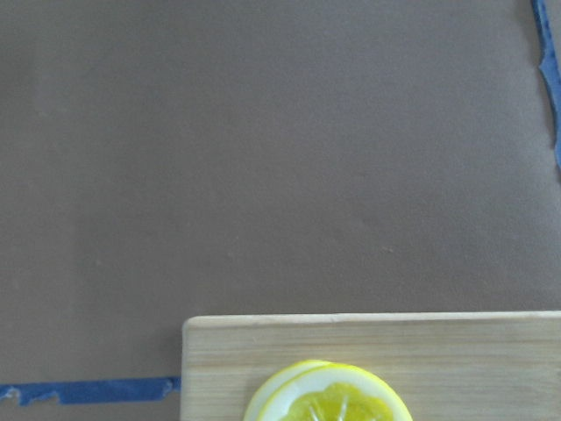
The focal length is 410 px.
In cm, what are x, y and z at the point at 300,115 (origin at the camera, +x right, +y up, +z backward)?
(0.9, 4.8, -20.6)

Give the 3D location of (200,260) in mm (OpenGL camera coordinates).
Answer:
(-39, -25, -194)

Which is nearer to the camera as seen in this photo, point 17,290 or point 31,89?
point 17,290

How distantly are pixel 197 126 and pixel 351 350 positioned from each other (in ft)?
0.43

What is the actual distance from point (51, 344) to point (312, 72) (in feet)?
0.61

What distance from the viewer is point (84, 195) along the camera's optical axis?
0.20 meters

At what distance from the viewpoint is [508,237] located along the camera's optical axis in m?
0.19

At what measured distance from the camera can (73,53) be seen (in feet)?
0.72

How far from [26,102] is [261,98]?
0.416 feet

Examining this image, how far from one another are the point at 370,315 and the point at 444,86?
0.12m

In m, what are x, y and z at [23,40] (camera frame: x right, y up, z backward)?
(-0.144, 0.094, -0.224)

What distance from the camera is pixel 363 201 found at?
195 millimetres

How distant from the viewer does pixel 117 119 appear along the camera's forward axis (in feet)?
0.69

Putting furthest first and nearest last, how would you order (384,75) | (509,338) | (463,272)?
(384,75) > (463,272) > (509,338)

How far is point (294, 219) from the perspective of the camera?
19.5cm

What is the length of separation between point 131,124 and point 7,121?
0.226ft

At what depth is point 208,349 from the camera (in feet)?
0.54

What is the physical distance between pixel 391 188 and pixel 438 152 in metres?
0.03

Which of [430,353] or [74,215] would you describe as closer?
[430,353]

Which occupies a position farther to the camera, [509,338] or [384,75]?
[384,75]

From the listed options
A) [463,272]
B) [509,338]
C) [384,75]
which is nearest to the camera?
[509,338]

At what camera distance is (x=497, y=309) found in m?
0.18

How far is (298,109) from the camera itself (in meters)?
0.21
